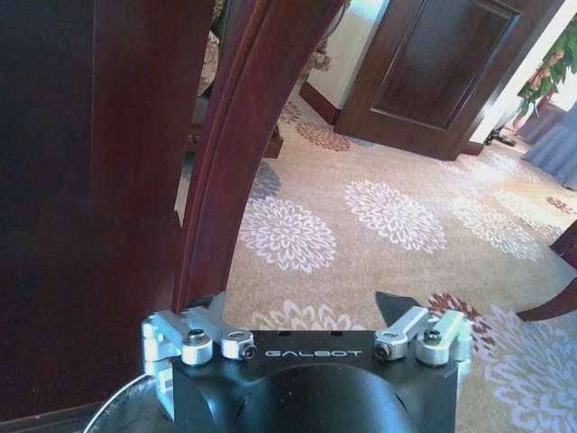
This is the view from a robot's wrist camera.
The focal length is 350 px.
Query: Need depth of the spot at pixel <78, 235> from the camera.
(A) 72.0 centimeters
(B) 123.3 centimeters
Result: A
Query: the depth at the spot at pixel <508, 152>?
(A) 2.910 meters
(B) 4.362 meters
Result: A
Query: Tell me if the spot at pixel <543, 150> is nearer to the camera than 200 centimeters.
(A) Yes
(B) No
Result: B
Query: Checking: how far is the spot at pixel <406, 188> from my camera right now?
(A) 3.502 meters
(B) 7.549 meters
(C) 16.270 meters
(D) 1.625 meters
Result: D
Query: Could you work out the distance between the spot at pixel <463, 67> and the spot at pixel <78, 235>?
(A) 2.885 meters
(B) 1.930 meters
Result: B
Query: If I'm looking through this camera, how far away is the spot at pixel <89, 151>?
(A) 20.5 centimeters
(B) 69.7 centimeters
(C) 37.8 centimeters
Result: B
